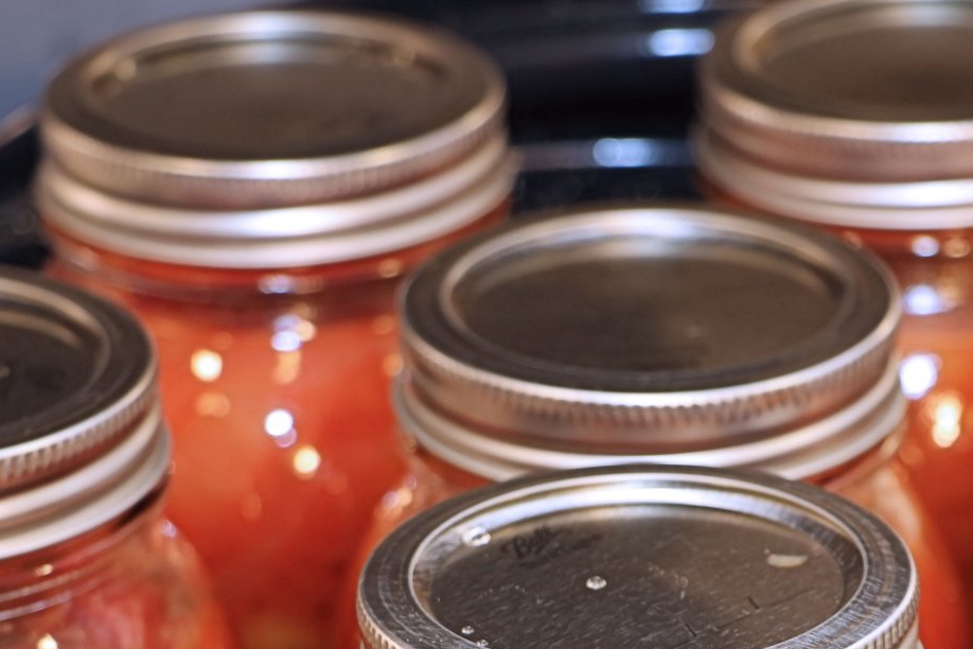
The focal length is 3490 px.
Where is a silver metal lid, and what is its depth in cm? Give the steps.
Position in the image: (640, 637)
Edges: (365, 642), (915, 630)
Span in the image = √((915 - 365)² + (642 - 630)²) = 550 px
Actual span ≈ 6.9 cm
Depth = focal length · actual span / span in the image = 3490 · 6.9 / 550 = 43.8 cm
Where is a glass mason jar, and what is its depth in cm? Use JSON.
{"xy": [271, 300], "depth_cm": 56.7}
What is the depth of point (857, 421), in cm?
51.0
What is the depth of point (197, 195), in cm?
55.7
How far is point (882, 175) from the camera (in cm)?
57.2
